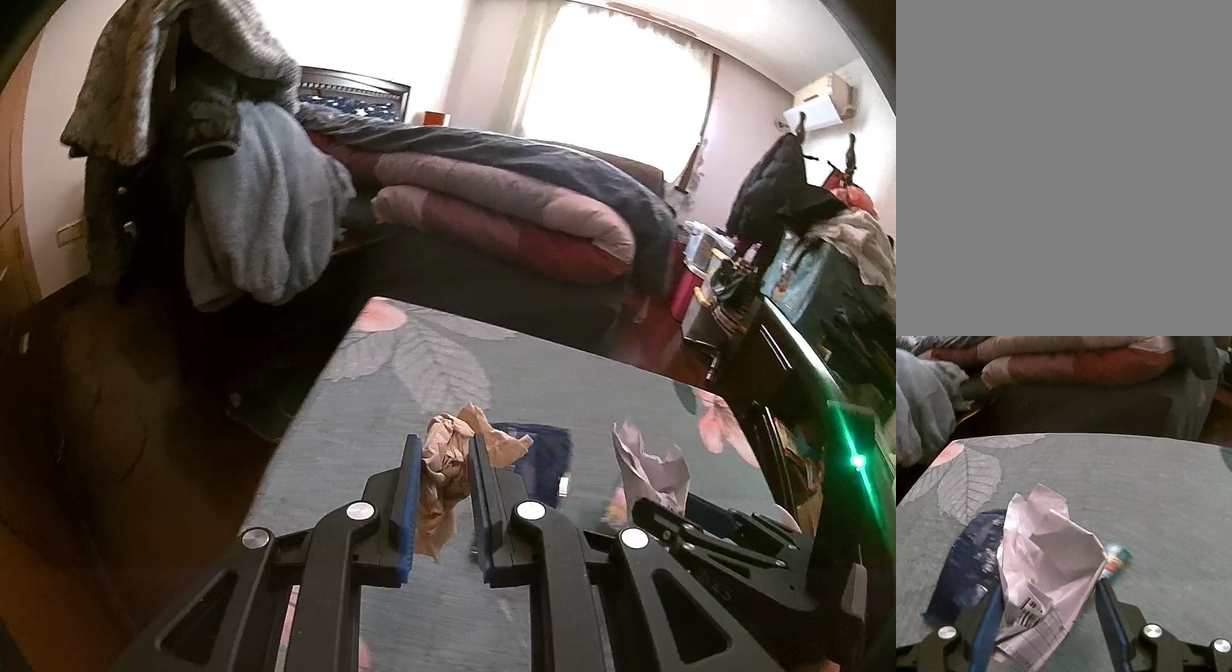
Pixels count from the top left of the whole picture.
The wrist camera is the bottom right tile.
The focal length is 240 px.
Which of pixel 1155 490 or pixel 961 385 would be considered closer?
pixel 1155 490

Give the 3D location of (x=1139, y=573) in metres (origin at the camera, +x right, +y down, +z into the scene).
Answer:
(0.060, 0.053, 0.177)

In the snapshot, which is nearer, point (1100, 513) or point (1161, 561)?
point (1161, 561)

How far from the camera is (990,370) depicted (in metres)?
0.622

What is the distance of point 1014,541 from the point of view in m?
0.125

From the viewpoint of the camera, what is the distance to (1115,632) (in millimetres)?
78

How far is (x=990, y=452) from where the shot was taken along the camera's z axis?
340 millimetres

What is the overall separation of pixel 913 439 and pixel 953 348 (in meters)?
0.493

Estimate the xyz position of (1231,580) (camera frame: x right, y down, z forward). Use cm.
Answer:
(13.9, 5.9, 15.7)

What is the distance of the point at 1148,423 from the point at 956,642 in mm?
511

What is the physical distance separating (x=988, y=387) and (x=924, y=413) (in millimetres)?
239

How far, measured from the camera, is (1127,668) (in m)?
0.060

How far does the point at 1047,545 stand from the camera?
116 millimetres

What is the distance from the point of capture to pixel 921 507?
27.4 centimetres

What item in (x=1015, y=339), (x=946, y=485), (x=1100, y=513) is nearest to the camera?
(x=1100, y=513)

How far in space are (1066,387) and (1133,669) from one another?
579mm

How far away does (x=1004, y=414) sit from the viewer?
2.353 ft
